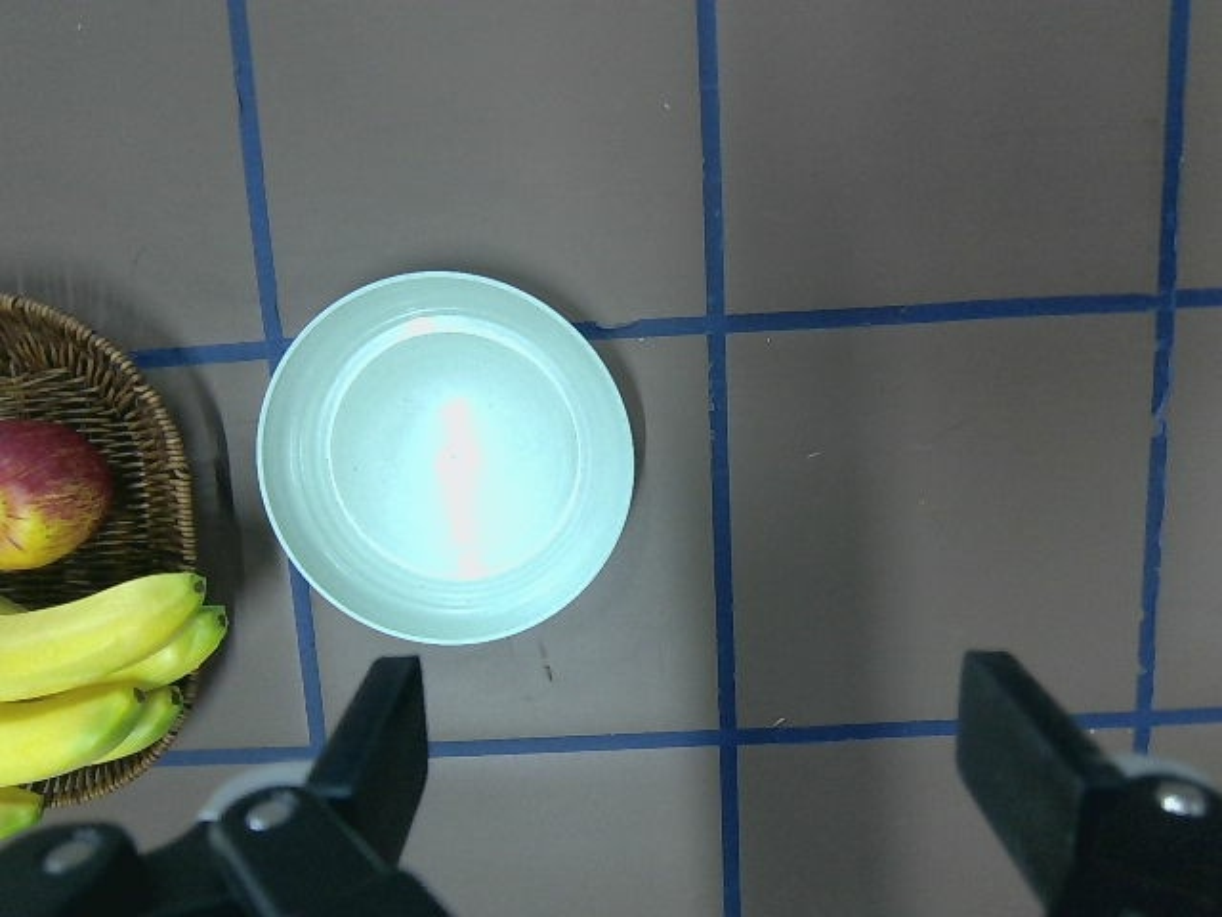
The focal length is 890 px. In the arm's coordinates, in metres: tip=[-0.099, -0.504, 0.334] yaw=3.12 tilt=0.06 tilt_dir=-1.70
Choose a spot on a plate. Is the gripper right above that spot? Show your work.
Plate: pixel (443, 447)
Where the gripper would land: (657, 439)
Error right in the picture ~ -0.116 m
Error up in the picture ~ -0.003 m
Picture right, in the arm's axes = (cos(yaw), sin(yaw)) = (cos(3.12), sin(3.12)) = (-1.000, 0.022)
Picture up, in the arm's axes = (-sin(yaw), cos(yaw)) = (-0.022, -1.000)
Move = error right * picture right + error up * picture up = -0.116 * (-1.000, 0.022) + (-0.003) * (-0.022, -1.000) = (0.116, 0.000) m
Target = tip + move = (-0.099, -0.504) + (0.116, 0.000) = (0.017, -0.504) m
Distance to move = sqrt(0.116**2 + 0.000**2) = 0.116 m
Lined up (within 0.02 m)? 0.116 >= 0.02, so no
